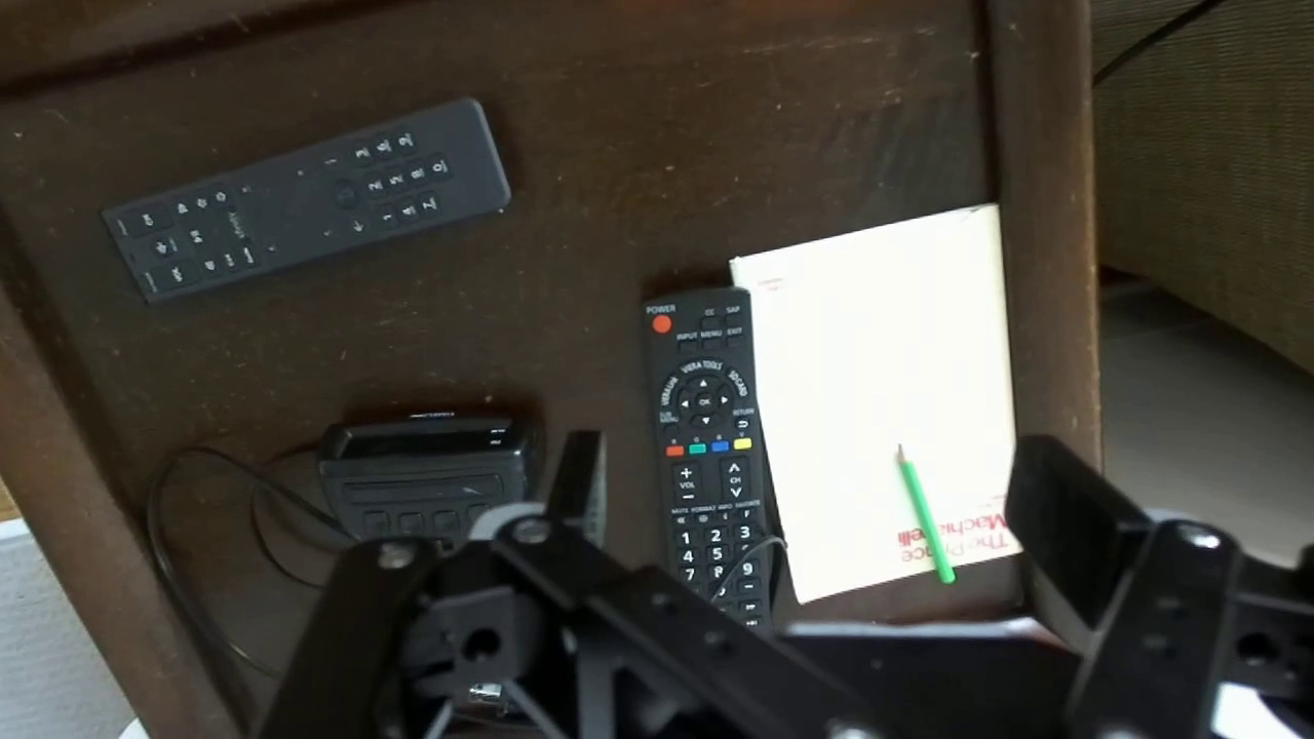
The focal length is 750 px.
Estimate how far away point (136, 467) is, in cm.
37.7
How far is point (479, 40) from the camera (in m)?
0.322
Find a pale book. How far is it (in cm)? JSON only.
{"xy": [882, 371], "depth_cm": 36.3}
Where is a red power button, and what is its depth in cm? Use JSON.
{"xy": [663, 324], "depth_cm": 33.6}
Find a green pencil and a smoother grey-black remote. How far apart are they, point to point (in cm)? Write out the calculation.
Green pencil: pixel (927, 518), depth ≈ 38.0 cm
Smoother grey-black remote: pixel (309, 200), depth ≈ 32.8 cm
Offset in the image plane ≈ 32.4 cm
Depth offset = 38.0 - 32.8 = 5.2 cm
Distance = sqrt(offset in the image plane^2 + depth offset^2) = sqrt(32.4^2 + 5.2^2) = 32.8 cm
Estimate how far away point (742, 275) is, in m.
0.348
